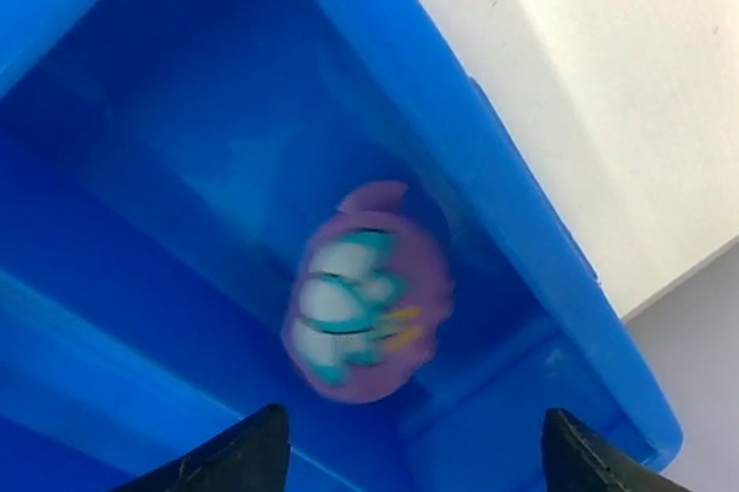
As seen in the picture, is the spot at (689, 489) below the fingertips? Yes.
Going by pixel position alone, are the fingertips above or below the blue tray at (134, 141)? In the 2D image, the fingertips are below the blue tray at (134, 141).
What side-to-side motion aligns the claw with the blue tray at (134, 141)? Laterally, the blue tray lies away from the gripper tips by 7.6 cm to the left.
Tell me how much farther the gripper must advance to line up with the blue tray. Depth-wise, along the approach, the blue tray lies in front of the fingers by 6.8 cm.
